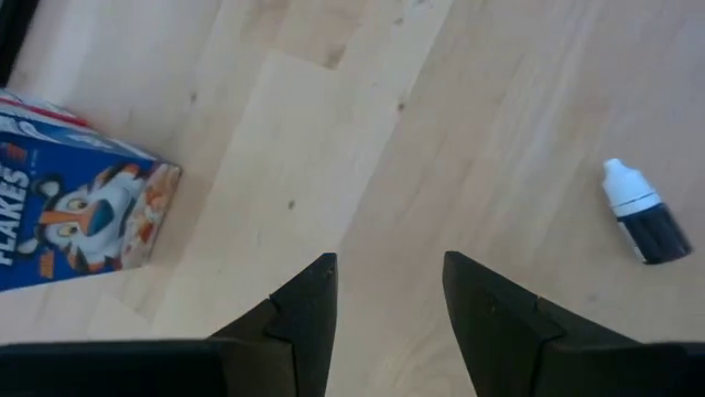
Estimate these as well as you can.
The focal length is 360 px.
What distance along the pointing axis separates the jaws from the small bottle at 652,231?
4.2 cm.

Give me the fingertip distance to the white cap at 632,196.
12.2 cm.

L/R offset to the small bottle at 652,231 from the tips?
Right 11.7 cm.

